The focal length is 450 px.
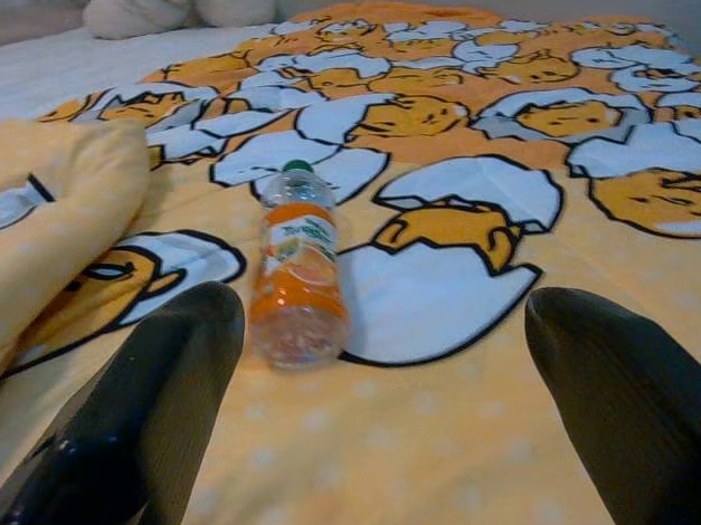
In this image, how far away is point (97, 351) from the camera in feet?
0.868

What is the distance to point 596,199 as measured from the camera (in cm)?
35.8

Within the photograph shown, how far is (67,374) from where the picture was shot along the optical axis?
0.833 feet

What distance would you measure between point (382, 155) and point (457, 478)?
12.49 inches

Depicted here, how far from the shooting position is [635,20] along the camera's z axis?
3.029 feet

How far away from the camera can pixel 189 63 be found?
78.8 cm

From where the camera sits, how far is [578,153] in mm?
427

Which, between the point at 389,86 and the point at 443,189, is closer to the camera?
the point at 443,189

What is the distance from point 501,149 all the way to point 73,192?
0.370m

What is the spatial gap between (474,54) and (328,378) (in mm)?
713

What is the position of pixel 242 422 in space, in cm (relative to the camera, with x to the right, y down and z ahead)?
(-5.3, 7.9, 22.5)

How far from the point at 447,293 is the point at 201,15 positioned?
4.169ft

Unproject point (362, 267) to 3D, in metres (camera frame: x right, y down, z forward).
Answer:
(0.008, 0.004, 0.309)

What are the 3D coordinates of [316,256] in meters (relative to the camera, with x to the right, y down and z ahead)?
(-0.020, -0.003, 0.266)

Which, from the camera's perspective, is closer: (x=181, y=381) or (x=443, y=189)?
(x=181, y=381)

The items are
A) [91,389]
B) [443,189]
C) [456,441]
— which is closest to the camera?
[91,389]

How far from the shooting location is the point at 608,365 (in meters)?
0.073

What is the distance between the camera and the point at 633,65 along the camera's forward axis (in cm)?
65.8

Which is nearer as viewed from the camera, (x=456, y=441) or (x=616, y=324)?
(x=616, y=324)

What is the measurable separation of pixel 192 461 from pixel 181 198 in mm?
363

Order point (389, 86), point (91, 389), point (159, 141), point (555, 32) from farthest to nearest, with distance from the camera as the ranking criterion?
point (555, 32) → point (389, 86) → point (159, 141) → point (91, 389)

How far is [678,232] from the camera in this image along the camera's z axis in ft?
1.039

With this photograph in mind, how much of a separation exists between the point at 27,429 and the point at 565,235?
34.3cm
